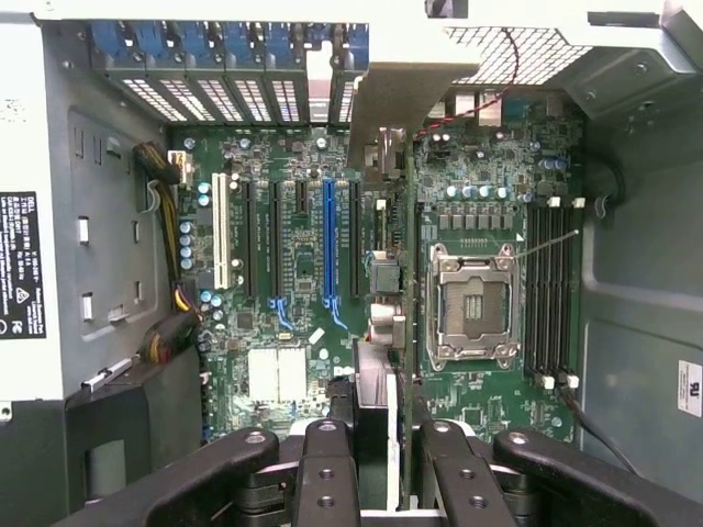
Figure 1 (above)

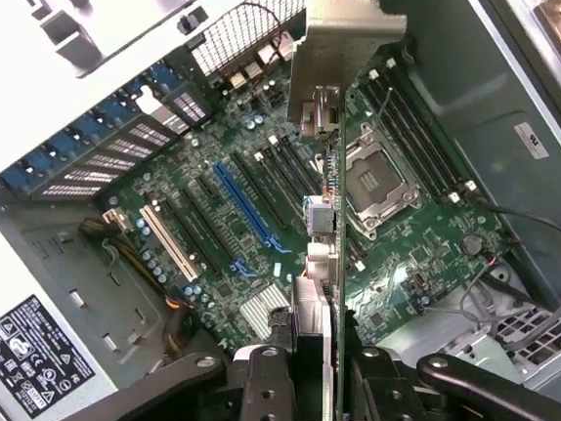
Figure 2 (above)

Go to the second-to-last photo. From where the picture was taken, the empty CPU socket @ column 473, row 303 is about 35 centimetres away.
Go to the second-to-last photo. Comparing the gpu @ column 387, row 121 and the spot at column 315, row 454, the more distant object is the gpu @ column 387, row 121.
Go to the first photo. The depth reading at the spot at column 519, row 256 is 35 centimetres.
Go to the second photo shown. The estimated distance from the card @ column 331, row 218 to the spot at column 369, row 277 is 27 centimetres.
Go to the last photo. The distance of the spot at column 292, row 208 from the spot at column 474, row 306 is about 22 centimetres.
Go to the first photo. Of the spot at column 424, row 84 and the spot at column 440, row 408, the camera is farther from the spot at column 440, row 408.
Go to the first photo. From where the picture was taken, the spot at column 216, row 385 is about 34 centimetres away.
